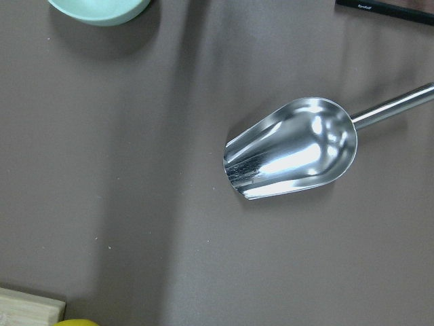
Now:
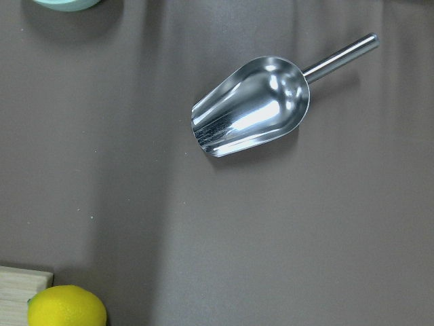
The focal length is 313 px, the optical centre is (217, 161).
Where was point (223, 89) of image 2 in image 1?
[262, 127]
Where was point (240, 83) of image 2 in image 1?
[281, 122]
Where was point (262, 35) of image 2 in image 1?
[307, 68]
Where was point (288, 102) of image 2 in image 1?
[331, 147]
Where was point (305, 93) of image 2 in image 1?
[352, 140]
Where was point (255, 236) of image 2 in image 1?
[279, 282]
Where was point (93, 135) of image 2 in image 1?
[118, 160]
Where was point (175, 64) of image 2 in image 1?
[211, 92]
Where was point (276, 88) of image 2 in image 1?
[319, 132]
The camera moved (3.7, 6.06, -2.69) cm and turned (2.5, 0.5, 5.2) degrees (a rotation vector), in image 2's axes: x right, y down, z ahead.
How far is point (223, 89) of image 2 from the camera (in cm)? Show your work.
Match in image 1: (262, 127)
Lens distortion: small
Corrected for the turn = (262, 127) rotated by (-2.5, -0.5, -5.2) degrees = (256, 137)
Shift in y = 137 - 89 = 48 px
Pixels from centre = 137 - 161 = -24 px
Depth = (focal length * move down - pixels from centre * move ahead) / shift = (313 * 6.06 - (-24) * (-2.69)) / 48 = (1896.78 - 64.56) / 48 = 1832.22 / 48 = 38.2 cm
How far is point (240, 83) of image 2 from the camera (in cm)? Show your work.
Match in image 1: (281, 122)
Lens distortion: small
Corrected for the turn = (281, 122) rotated by (-2.5, -0.5, -5.2) degrees = (275, 130)
Shift in y = 130 - 83 = 47 px
Pixels from centre = 130 - 161 = -31 px
Depth = (focal length * move down - pixels from centre * move ahead) / shift = (313 * 6.06 - (-31) * (-2.69)) / 47 = (1896.78 - 83.39) / 47 = 1813.39 / 47 = 38.6 cm
